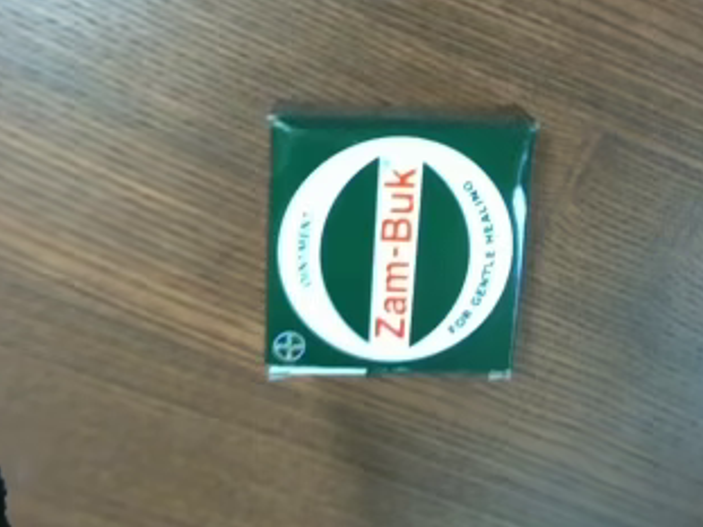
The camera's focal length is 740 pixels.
Point <640, 148> sits 20.0 cm from the camera.
Between point <640, 148> and point <464, 313>, the distance is 6.9 cm.
The distance between the lens and point <690, 374> is 21.8 cm.
Straight-line distance, point <507, 340> to point <127, 229>: 10.7 cm.
Point <507, 340> is at a depth of 18.9 cm.
Taking depth into account, point <408, 467> and point <193, 467> are 6.5 cm apart.
From the viewpoint of this photo, point <408, 467> is 22.5 cm away.
The distance between the lens and point <464, 313> is 18.6 cm.
